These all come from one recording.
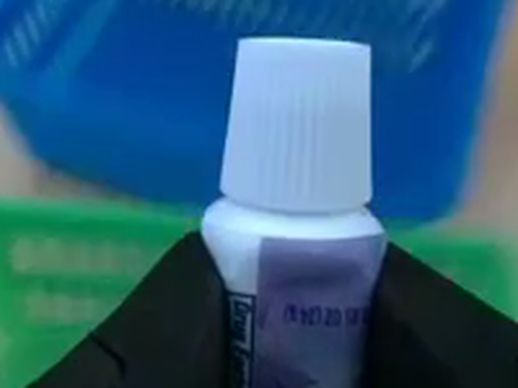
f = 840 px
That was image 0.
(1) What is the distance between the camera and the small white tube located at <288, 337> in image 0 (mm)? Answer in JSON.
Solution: {"value_mm": 94}
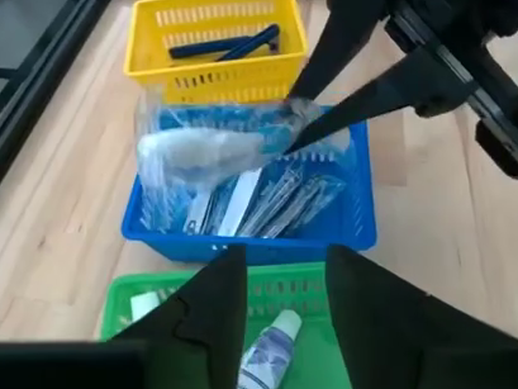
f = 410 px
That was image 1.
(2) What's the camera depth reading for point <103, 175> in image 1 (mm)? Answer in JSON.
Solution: {"value_mm": 347}
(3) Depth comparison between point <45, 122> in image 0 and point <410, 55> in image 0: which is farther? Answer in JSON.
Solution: {"value": "point <410, 55> in image 0"}
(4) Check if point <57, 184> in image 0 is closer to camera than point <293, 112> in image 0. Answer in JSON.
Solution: {"value": false}
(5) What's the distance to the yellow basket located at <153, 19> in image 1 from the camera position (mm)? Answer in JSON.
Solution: {"value_mm": 402}
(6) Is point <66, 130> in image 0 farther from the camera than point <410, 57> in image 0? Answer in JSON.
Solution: {"value": false}
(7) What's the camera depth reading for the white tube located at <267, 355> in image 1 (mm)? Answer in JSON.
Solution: {"value_mm": 226}
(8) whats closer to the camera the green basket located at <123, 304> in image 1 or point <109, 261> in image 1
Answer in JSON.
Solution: {"value": "green basket located at <123, 304> in image 1"}
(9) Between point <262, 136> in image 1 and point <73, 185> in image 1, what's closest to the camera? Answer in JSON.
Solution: {"value": "point <262, 136> in image 1"}
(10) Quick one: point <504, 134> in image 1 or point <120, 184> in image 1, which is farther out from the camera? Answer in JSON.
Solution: {"value": "point <120, 184> in image 1"}
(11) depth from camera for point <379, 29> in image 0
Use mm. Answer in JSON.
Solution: {"value_mm": 313}
